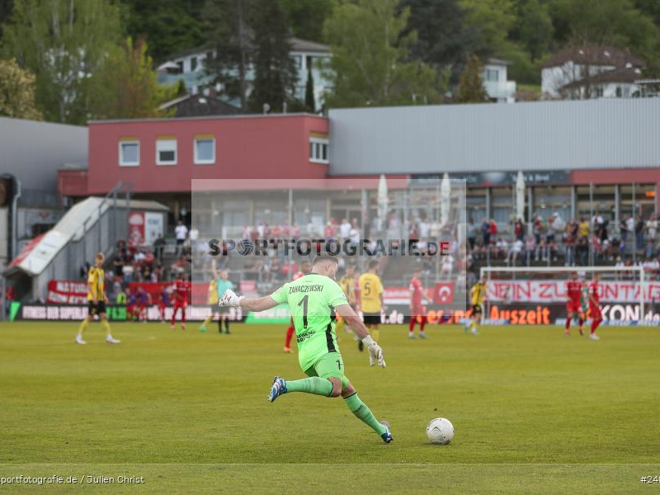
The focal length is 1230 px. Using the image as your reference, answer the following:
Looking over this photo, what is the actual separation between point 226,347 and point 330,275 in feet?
67.5

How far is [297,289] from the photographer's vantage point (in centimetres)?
1380

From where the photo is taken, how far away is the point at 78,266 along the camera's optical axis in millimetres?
62585

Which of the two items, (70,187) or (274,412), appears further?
(70,187)

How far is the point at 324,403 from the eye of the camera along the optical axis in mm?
19141

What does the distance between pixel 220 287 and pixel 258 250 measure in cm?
1580

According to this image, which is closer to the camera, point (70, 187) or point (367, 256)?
point (367, 256)

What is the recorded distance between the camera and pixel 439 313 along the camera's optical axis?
176ft

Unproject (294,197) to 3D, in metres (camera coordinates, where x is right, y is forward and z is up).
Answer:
(-1.93, 65.94, 2.69)

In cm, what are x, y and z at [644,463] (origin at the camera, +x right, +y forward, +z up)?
(318, 1238, -218)

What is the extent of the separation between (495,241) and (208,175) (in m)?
19.9

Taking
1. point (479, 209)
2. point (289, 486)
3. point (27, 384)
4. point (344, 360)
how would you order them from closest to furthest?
point (289, 486) < point (27, 384) < point (344, 360) < point (479, 209)

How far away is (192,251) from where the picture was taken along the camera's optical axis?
6053cm

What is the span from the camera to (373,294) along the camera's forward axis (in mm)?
33220

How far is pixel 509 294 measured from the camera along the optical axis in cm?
5194

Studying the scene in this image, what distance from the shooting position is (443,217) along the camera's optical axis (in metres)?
60.6

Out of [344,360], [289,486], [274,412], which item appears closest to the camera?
[289,486]

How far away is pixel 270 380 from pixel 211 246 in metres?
36.9

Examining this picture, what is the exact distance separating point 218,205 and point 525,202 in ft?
55.0

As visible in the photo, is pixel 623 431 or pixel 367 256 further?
pixel 367 256

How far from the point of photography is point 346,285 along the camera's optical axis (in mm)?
37344

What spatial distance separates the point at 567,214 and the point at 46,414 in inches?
2021

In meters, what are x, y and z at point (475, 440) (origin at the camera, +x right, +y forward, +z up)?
(1.70, 14.32, -2.26)
